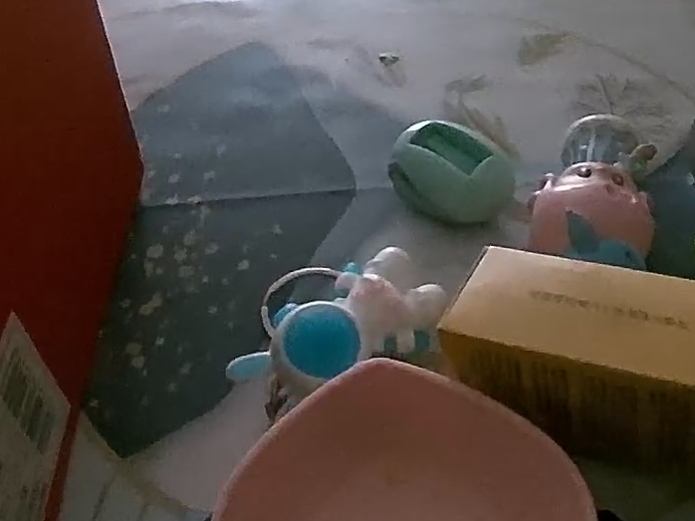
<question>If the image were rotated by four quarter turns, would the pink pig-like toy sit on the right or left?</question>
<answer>right</answer>
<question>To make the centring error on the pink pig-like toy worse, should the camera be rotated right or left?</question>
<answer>left</answer>
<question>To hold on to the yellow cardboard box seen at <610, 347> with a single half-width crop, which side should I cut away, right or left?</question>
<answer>left</answer>
